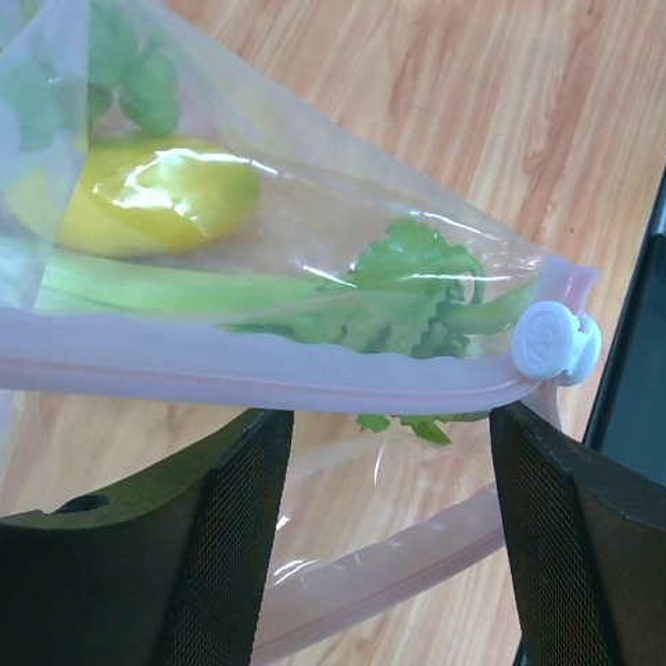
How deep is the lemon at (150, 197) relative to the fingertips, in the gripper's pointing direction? 0.128 m
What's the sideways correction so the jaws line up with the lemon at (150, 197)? 0.112 m to the left
